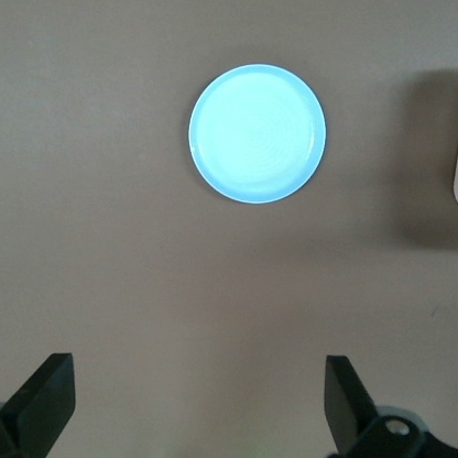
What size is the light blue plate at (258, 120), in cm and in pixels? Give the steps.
True size ~ 18.5 cm
Edge pixels: (257, 65), (257, 203)
Size in pixels = 203 - 65 = 138 px
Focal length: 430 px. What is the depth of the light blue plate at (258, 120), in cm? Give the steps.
Distance from the camera = focal length * true size / size in pixels = 430 * 18.5 / 138 = 57.6 cm
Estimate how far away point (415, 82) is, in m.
0.588
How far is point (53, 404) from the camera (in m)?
0.134
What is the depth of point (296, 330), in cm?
65.3
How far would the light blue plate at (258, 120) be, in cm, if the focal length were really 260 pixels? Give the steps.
Distance from the camera = focal length * true size / size in pixels = 260 * 18.5 / 138 = 34.9 cm
